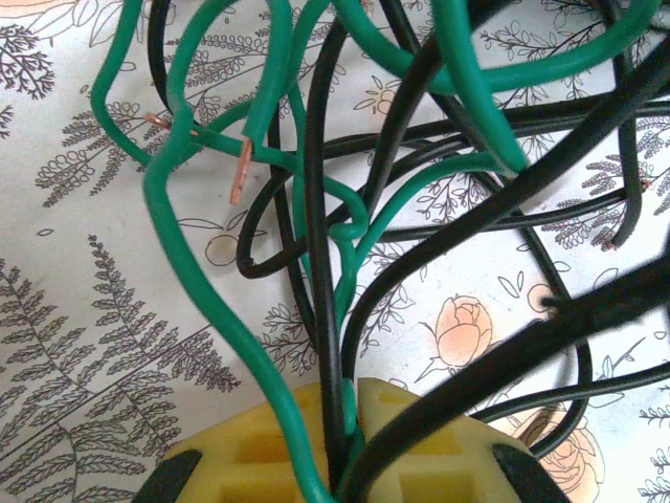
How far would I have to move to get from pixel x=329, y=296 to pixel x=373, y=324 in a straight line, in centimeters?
Around 4.0 cm.
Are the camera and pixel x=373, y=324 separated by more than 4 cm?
Yes.
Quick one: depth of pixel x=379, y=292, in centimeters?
Around 7.8 cm.
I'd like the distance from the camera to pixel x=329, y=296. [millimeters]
Around 66 mm.
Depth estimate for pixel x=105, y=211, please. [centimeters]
Around 9.8 cm.
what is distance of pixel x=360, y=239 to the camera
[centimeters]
Around 9.9 cm.
